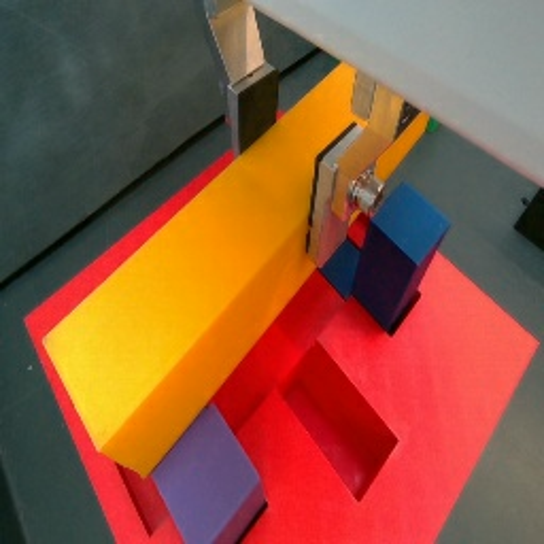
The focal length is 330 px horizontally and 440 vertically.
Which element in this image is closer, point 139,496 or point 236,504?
point 236,504

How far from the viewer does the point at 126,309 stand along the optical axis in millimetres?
104

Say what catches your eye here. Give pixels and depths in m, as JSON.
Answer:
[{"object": "red board", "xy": [457, 404], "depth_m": 0.184}]

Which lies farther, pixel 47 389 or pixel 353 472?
pixel 47 389

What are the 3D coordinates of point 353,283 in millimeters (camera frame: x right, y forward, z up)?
(55, 207, -4)

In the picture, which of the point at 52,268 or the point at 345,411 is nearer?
the point at 345,411

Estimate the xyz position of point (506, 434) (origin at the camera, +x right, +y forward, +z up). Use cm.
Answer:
(16.6, 22.7, -8.3)

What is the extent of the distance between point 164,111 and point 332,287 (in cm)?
22.3

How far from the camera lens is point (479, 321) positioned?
0.671 ft

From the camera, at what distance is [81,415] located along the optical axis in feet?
0.30

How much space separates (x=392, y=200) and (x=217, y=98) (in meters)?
0.25

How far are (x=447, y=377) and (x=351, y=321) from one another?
0.06m

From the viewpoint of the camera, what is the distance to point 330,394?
0.22m

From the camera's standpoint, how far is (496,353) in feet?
0.64

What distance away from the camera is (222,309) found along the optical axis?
107 mm

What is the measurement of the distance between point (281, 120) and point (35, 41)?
261 millimetres

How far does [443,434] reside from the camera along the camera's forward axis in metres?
0.18

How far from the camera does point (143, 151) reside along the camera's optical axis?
1.077 ft
